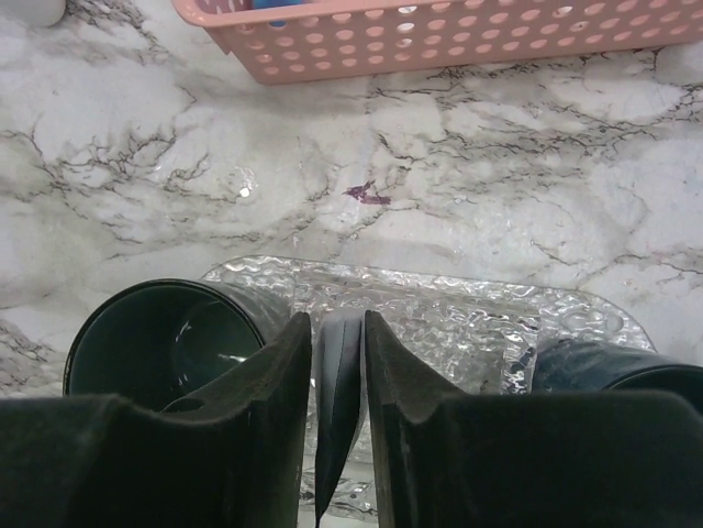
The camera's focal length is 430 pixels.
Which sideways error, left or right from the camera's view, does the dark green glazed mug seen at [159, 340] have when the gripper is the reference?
left
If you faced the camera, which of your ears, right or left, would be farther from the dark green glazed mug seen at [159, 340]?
left
